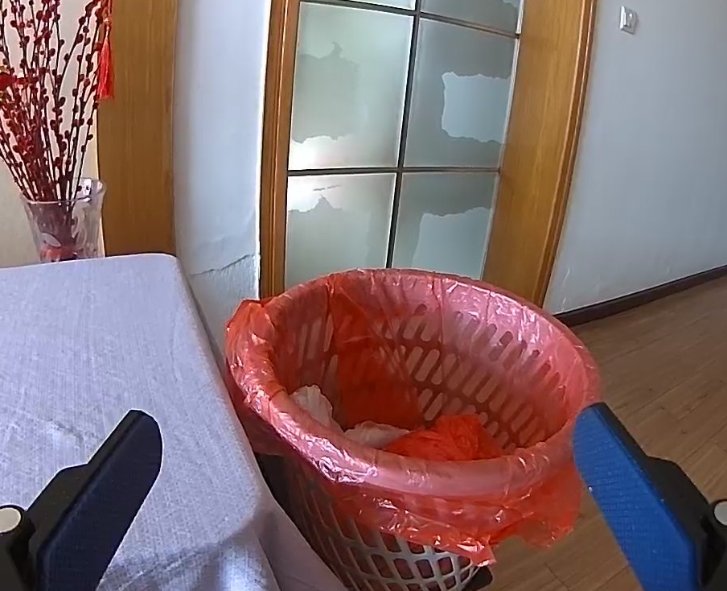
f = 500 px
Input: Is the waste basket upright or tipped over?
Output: Upright
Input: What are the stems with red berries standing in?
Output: A clear glass vase
Input: What's the distance from my viewpoint to the wooden floor near (692, 374)? Give it in metres. Answer in JSON.
Output: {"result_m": 1.63}
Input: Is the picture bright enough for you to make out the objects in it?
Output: Yes, the room is lit well enough to see the objects clearly.
Input: ok so pixel (666, 505) and pixel (101, 5), which one is further away from the camera in this shot
Answer in JSON.
Output: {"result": "pixel (101, 5)"}
